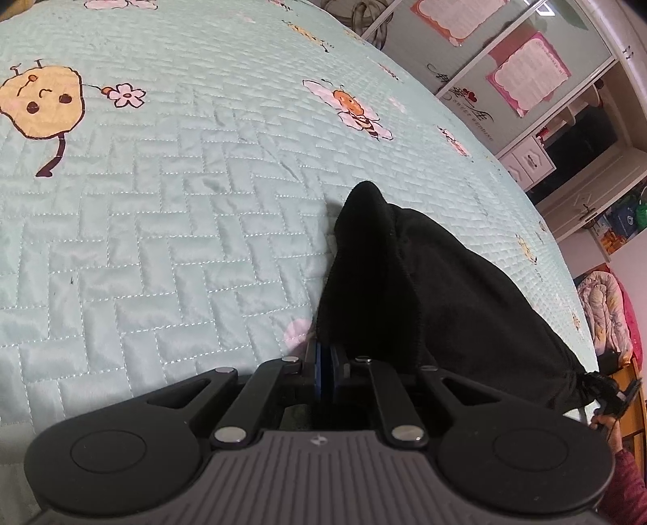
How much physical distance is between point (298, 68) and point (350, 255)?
0.302 m

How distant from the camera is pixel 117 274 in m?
0.105

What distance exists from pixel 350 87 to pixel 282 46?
12.2 cm

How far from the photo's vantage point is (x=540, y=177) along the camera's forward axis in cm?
187.1

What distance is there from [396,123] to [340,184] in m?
0.267

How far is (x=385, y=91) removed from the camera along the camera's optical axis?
513mm

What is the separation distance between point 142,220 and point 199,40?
10.13 inches

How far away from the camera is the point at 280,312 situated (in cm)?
14.4

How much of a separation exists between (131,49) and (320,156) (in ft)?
0.680

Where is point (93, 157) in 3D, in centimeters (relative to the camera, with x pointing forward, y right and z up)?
(11.7, -12.0, 6.2)

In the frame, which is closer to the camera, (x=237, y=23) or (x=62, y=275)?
(x=62, y=275)

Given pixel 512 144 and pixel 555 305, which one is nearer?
pixel 555 305

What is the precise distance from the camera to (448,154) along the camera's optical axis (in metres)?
0.522

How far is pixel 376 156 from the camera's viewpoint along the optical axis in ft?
0.992

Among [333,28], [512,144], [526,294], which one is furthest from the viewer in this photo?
[512,144]

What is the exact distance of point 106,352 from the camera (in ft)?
0.292

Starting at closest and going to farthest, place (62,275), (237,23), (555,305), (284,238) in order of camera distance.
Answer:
(62,275) → (284,238) → (237,23) → (555,305)

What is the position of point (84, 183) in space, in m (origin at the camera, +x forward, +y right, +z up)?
(0.109, -0.115, 0.045)

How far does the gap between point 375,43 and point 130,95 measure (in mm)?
2175

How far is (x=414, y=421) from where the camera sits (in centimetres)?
6.4

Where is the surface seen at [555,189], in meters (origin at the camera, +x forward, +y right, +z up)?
(2.710, 2.864, 1.034)

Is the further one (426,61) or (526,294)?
(426,61)

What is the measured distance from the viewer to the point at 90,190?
0.363 ft
